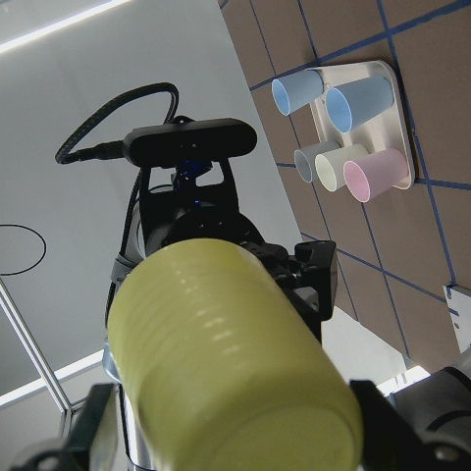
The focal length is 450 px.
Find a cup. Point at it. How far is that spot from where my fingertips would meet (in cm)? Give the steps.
Where the fingertips would meet: at (230, 403), depth ~ 16.0 cm
Cup: at (354, 102), depth ~ 69.7 cm
Forward = object depth - fingertip depth = 69.7 - 16.0 = 53.7 cm
Right of the fingertips ~ 22.7 cm
Down from the fingertips ~ -26.0 cm
Distance = sqrt(forward**2 + right**2 + down**2) = sqrt(53.7**2 + 22.7**2 + (-26.0)**2) = 63.8 cm
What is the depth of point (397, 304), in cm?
103.8
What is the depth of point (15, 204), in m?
1.874
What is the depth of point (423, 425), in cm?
61.0
